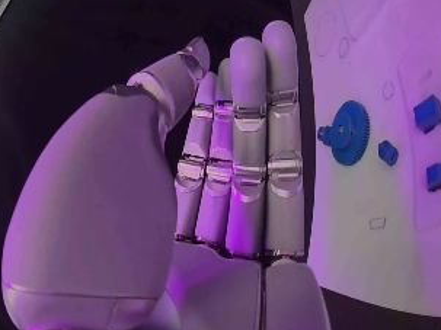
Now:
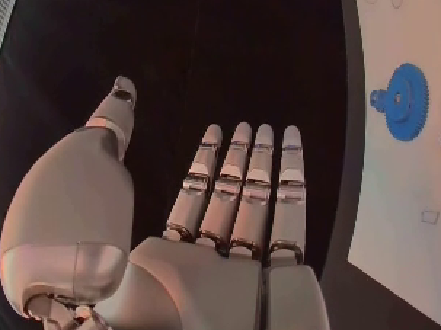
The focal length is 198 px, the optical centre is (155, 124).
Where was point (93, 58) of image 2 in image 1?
[67, 90]
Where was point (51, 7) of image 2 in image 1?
[33, 33]
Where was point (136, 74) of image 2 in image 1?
hidden
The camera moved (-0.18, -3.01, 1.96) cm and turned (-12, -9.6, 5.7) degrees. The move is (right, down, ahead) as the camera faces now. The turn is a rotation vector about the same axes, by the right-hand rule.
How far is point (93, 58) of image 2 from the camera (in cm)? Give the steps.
In image 1: (67, 90)
Lens distortion: too large to triangulate
Depth ≈ 72.2 cm
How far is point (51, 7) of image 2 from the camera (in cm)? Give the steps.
In image 1: (33, 33)
Lens distortion: too large to triangulate
Depth ≈ 92.5 cm
